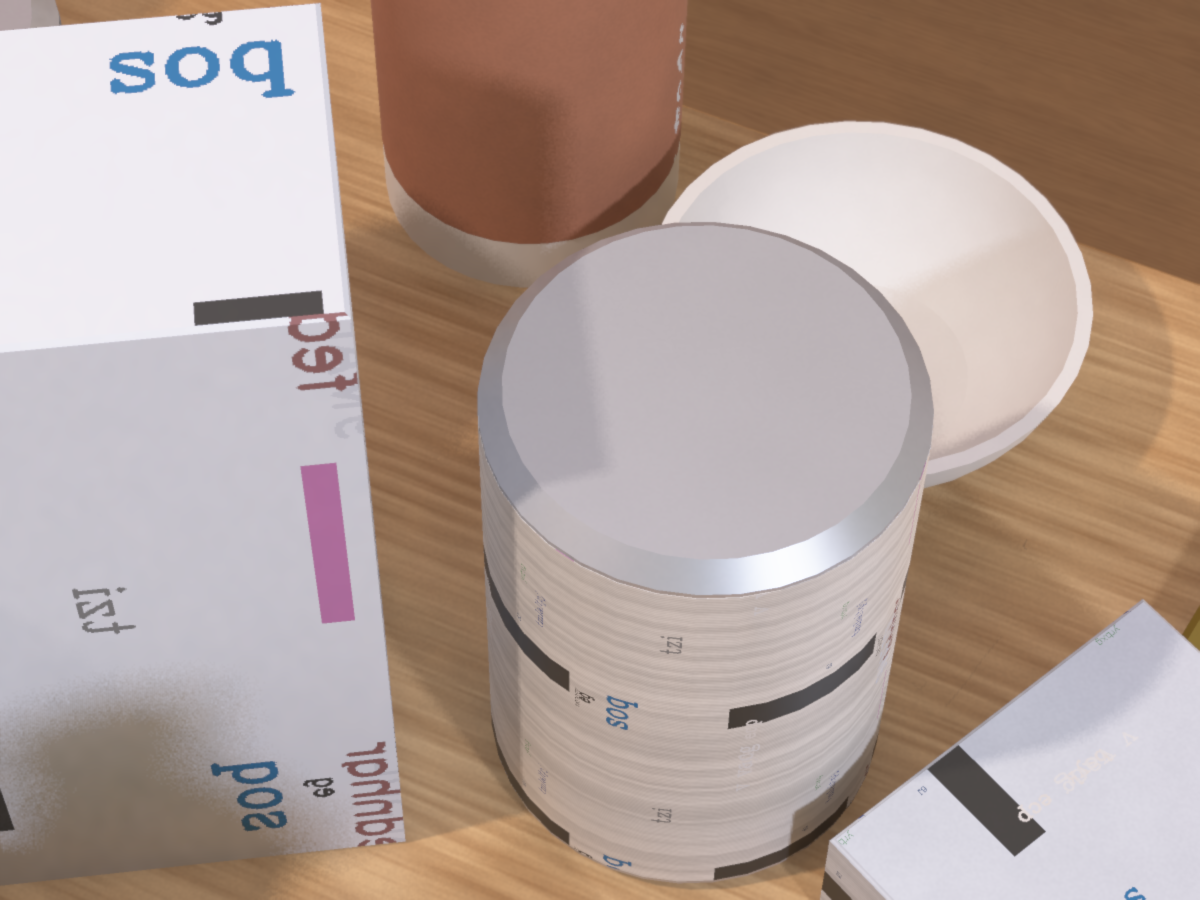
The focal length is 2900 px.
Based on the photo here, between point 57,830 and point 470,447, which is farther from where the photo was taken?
point 470,447

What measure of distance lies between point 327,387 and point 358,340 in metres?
0.189

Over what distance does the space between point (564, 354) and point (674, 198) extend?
16.5 centimetres

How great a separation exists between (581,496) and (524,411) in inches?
0.73

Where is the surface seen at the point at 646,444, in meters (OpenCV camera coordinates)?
(0.007, -0.001, 0.460)

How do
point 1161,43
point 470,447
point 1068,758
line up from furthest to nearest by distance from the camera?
point 1161,43, point 470,447, point 1068,758

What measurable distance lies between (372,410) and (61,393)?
0.187 m

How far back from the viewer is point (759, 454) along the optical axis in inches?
18.08

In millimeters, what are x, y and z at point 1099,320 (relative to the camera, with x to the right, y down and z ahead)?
(105, -27, 612)

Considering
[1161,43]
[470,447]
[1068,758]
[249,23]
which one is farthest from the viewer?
[1161,43]

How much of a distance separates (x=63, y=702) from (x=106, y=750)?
0.061ft

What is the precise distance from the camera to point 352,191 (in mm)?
630

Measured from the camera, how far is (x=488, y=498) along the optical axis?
1.552 feet

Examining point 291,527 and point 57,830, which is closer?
point 291,527

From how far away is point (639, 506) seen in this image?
45.4cm

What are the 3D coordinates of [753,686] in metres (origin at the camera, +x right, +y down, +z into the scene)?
(0.025, 0.039, 0.475)

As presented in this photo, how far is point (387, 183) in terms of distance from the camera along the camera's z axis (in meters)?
0.627

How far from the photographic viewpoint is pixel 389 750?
51.2cm

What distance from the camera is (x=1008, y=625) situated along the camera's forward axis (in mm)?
570

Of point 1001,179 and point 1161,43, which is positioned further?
point 1161,43

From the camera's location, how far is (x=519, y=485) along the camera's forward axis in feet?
1.503

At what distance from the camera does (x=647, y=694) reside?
477 millimetres

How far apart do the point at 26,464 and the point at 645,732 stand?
0.120 m
